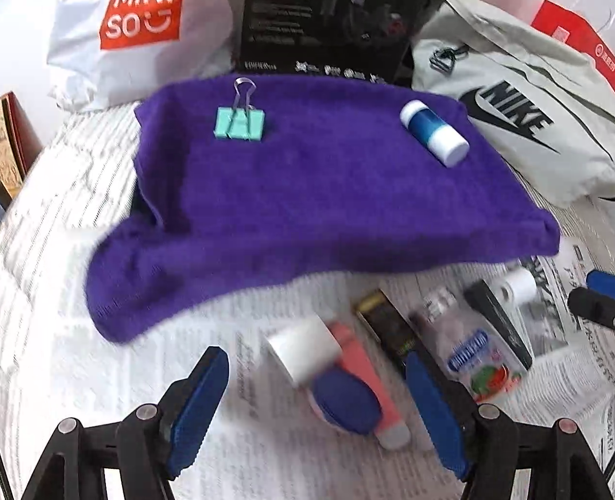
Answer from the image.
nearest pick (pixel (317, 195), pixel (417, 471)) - pixel (417, 471)
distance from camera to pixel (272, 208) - 20.7 cm
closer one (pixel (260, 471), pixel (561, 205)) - pixel (260, 471)
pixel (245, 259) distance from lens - 15.5 cm
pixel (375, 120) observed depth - 30.1 cm
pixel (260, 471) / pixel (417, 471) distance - 8.5 cm
